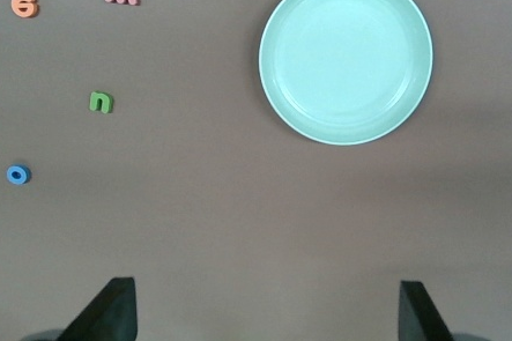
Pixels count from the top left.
Question: Tell me the end-effector-frame translation to the green plate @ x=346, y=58. Give it in millimeters. Positive means left and down and forward.
Answer: -68, -99, 379

